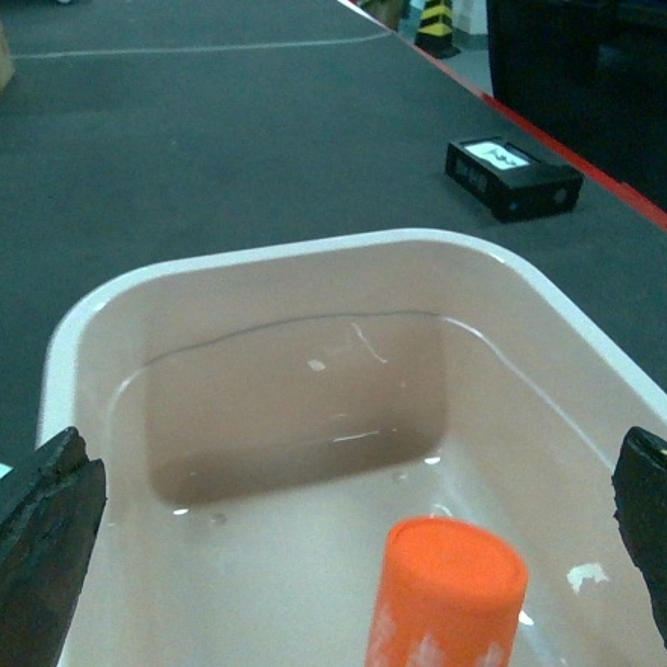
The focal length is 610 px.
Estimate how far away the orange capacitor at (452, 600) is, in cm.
20.0
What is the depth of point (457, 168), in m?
0.73
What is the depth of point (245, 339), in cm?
33.1
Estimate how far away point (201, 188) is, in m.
0.72
